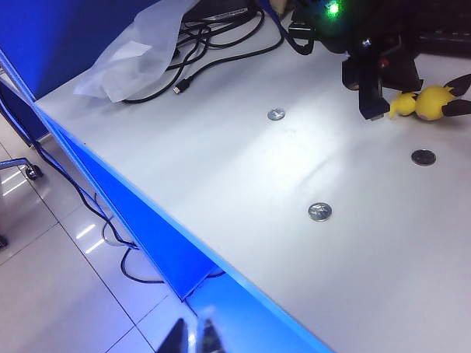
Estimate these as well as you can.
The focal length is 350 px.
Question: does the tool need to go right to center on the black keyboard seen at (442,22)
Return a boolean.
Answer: true

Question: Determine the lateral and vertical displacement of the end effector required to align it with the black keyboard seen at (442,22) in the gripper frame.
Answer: right 23.1 centimeters / up 3.3 centimeters

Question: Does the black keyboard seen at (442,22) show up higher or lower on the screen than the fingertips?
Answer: higher

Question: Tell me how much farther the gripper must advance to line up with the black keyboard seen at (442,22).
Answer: 35.4 centimeters

